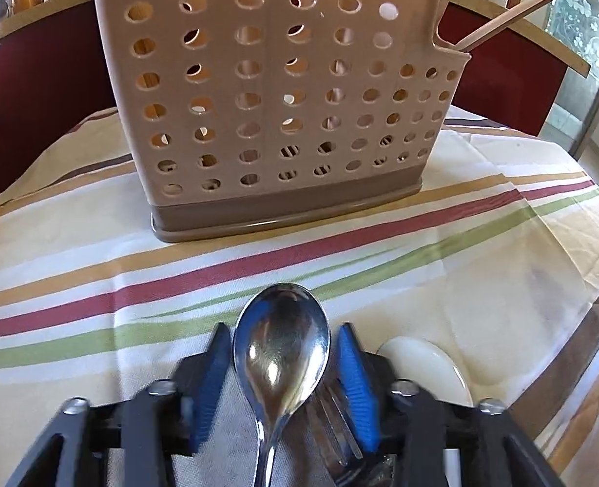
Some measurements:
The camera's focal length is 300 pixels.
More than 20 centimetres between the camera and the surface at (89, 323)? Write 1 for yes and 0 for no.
0
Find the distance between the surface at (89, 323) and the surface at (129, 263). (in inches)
1.5 inches
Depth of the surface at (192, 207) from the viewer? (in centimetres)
14.3 centimetres
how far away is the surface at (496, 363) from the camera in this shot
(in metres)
0.122 metres
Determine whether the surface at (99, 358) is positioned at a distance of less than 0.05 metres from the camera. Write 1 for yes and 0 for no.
0
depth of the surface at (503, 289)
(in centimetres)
15.3 centimetres
